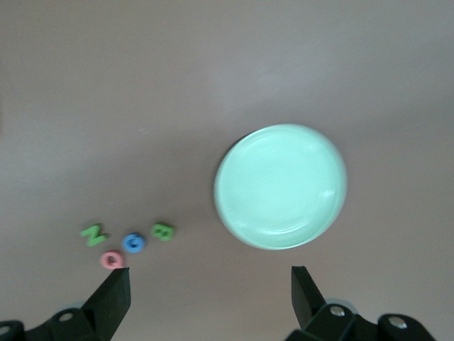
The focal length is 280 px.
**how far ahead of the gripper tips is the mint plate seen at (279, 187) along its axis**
Close to 0.283 meters.

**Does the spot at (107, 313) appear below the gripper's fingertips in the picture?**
Yes.

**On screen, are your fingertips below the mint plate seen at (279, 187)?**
Yes.

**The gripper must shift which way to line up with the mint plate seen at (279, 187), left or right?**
Right!

